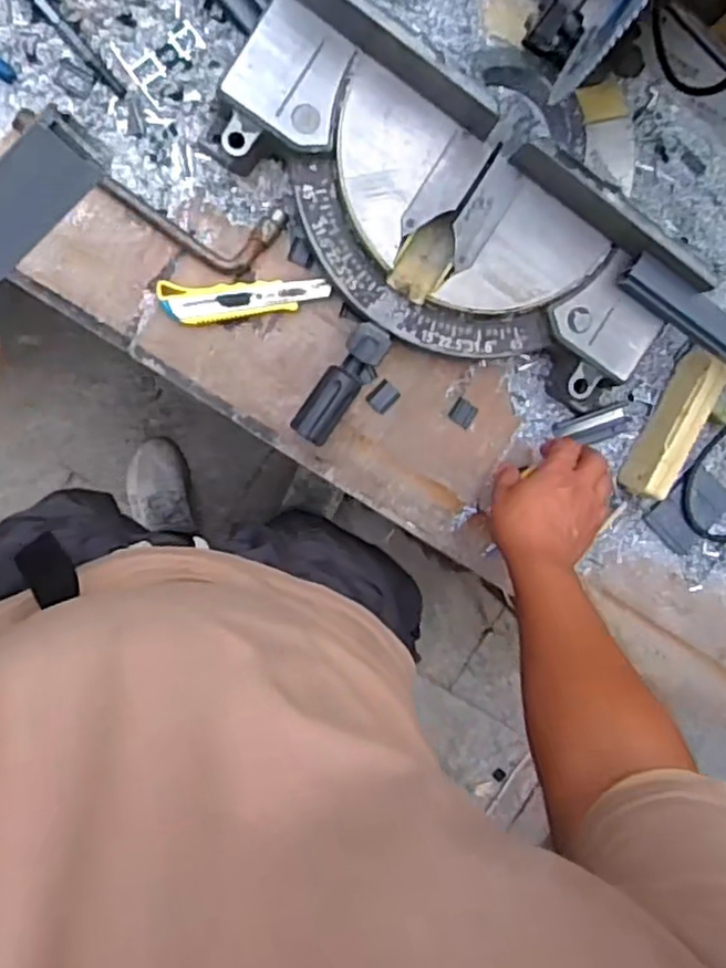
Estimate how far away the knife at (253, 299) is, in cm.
74.9
